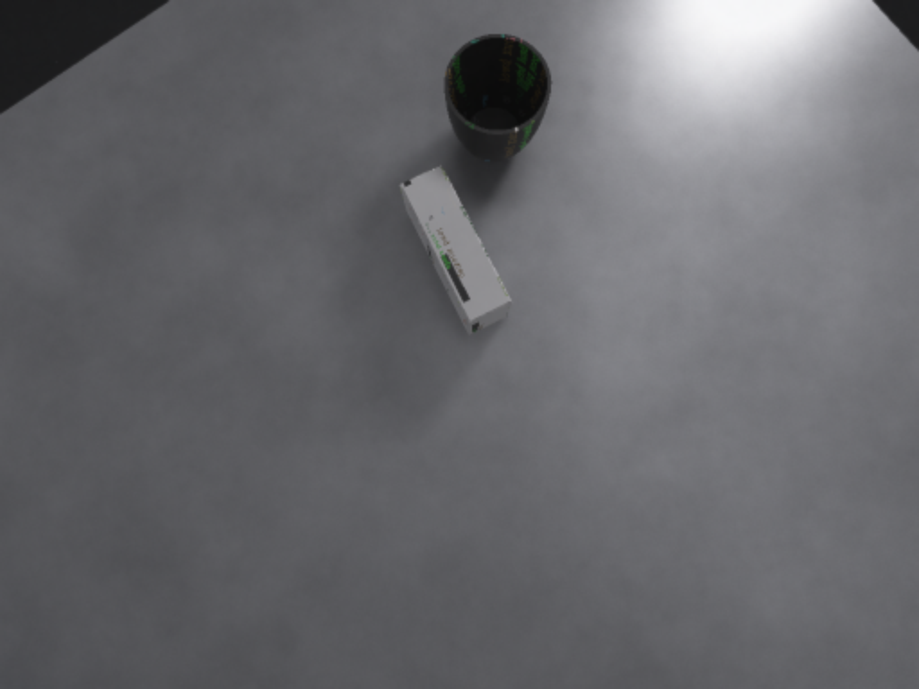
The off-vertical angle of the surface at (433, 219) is 90°.
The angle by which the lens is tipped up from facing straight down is 8°.
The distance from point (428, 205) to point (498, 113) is 3.5 inches.
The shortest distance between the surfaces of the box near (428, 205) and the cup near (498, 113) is 0.8 inches.
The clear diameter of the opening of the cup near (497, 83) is 2.0 inches.
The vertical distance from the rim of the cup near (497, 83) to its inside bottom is 2.2 inches.
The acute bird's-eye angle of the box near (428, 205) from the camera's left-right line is 64°.
